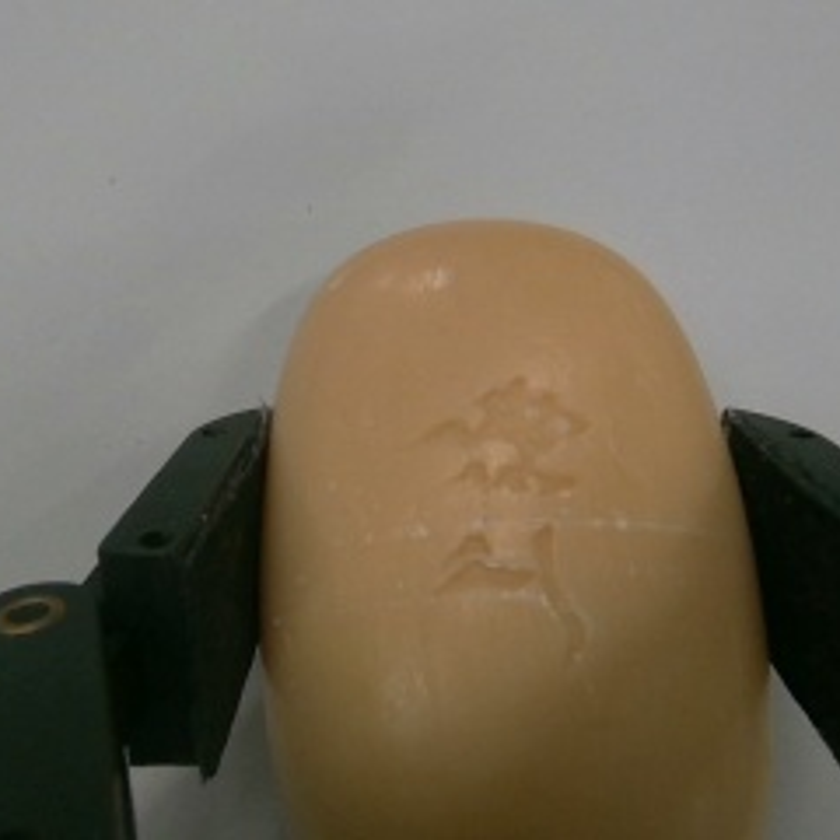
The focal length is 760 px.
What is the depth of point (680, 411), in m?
0.09
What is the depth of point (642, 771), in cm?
7.0
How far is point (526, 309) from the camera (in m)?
0.09
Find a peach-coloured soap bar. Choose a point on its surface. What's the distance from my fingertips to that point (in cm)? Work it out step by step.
Where the fingertips would meet: pixel (481, 470), depth ≈ 11.4 cm
Peach-coloured soap bar: pixel (516, 656), depth ≈ 7.0 cm
Ahead = object depth - fingertip depth = 7.0 - 11.4 = -4.4 cm
Right of the fingertips ≈ 0.0 cm
Down from the fingertips ≈ 1.4 cm
Total distance = √(ahead² + right² + down²) = √((-4.4)² + 0.0² + 1.4²) = 4.6 cm
